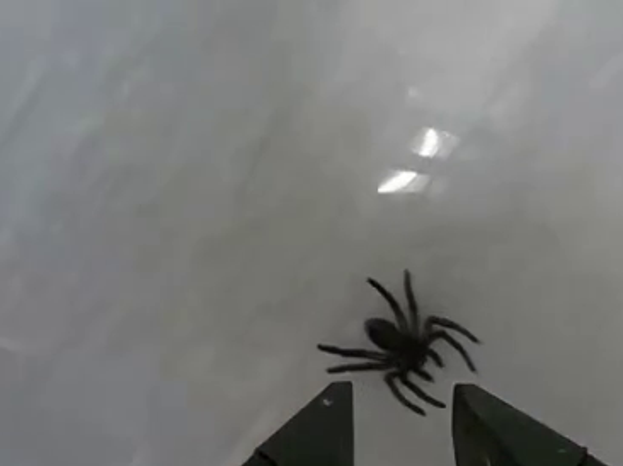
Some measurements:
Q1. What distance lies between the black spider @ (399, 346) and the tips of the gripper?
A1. 0.023 m

